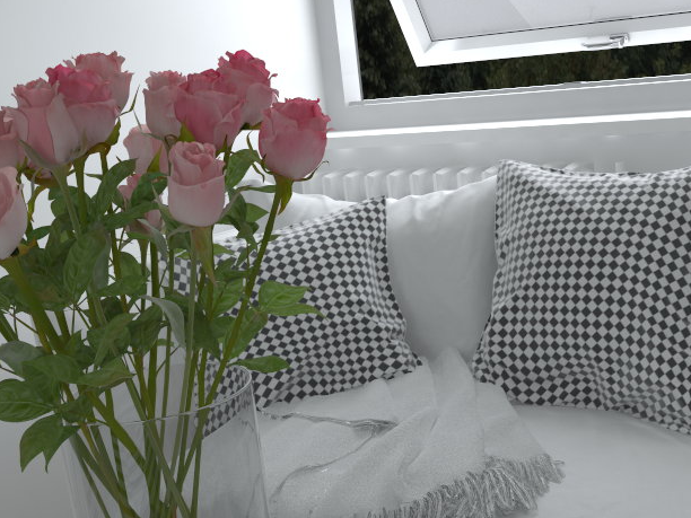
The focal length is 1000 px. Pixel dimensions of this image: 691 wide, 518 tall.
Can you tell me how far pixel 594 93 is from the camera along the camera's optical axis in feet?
7.59

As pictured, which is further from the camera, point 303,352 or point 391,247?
point 391,247

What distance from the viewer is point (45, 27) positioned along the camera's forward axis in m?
2.03

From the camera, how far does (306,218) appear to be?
2.03 metres

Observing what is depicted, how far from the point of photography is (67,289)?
75cm

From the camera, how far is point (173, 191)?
2.31 ft

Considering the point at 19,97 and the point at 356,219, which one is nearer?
the point at 19,97

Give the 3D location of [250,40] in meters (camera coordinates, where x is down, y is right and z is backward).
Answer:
(-0.54, -0.24, -2.52)

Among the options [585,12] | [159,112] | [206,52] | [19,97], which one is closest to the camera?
[19,97]

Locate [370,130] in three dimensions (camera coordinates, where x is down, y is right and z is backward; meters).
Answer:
(-0.34, 0.07, -2.65)

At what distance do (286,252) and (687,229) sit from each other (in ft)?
2.40

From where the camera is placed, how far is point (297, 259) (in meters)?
1.89

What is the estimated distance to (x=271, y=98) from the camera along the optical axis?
883 millimetres

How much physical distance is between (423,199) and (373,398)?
19.2 inches

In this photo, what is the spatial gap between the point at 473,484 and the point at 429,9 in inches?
71.2

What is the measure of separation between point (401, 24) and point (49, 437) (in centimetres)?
238

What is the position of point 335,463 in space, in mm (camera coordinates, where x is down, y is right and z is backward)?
(323, -15, -1591)

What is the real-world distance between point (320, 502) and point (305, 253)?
565 mm

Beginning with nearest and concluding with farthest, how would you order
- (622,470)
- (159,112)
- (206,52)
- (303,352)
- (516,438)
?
(159,112) → (622,470) → (516,438) → (303,352) → (206,52)

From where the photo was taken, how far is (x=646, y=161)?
2.14 metres

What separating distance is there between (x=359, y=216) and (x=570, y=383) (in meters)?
0.52

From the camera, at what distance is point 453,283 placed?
1.96 m

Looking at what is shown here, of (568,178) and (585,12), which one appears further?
(585,12)
